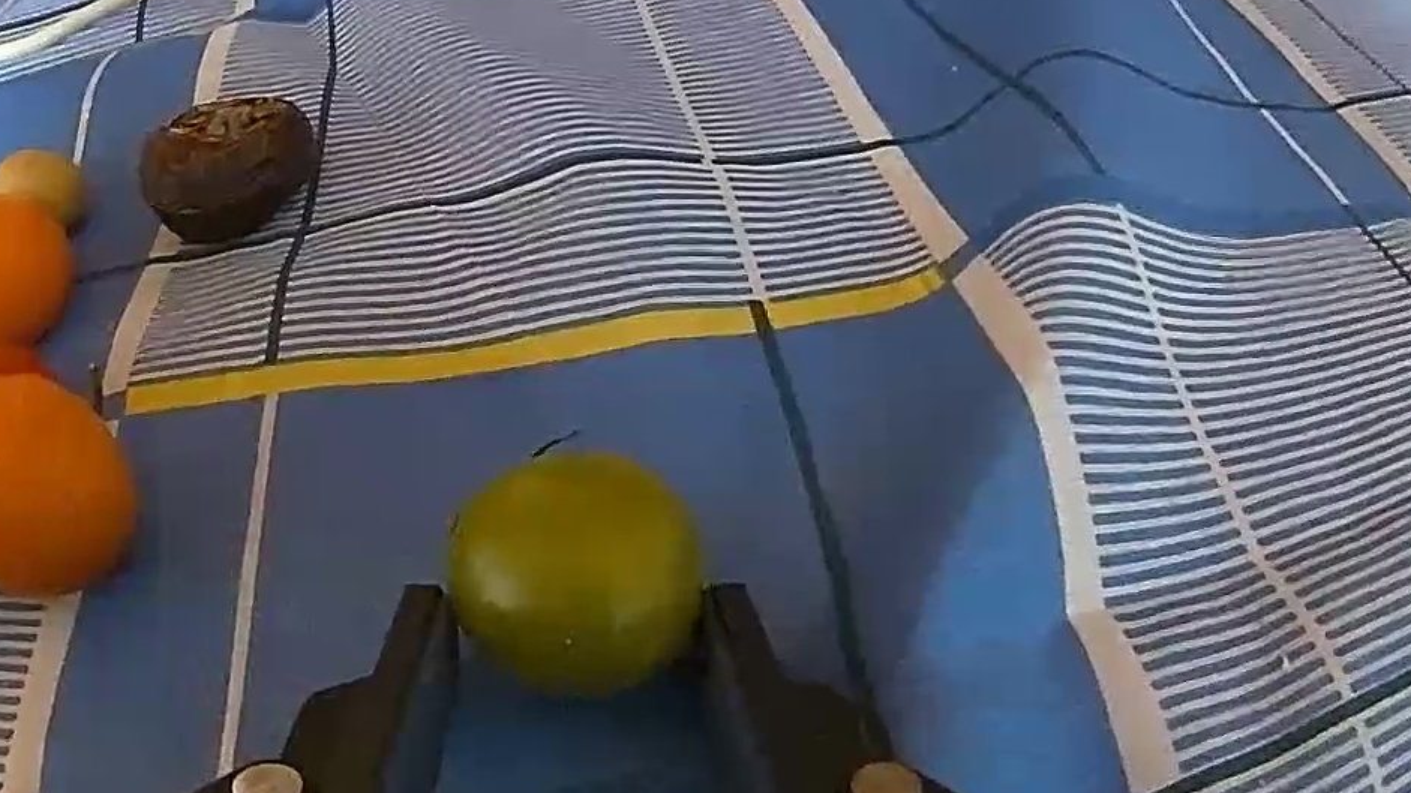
**Question:** Nudging the large orange seen at (30, 484) so it sits nearer the image's vertical centre line means moving it which way, left or right?
**Answer:** Right.

**Question:** A curtain is raised over the photo from its bottom edge. Which of the large orange seen at (30, 484) or the dark round fruit seen at (230, 159) gets covered first?
**Answer:** The large orange.

**Question:** If a detector's box for the green fruit seen at (579, 552) landed squarely on the large orange seen at (30, 484), is the box displaced to the right or left of where it belongs?
**Answer:** Left.

**Question:** If the green fruit seen at (579, 552) slid into the dark round fruit seen at (230, 159), which way would the dark round fruit seen at (230, 159) get knocked from the camera's view, right or left?
**Answer:** Left.

**Question:** Panning which way, right or left, would be sensible if you want the dark round fruit seen at (230, 159) centred in the shot?
**Answer:** Left.

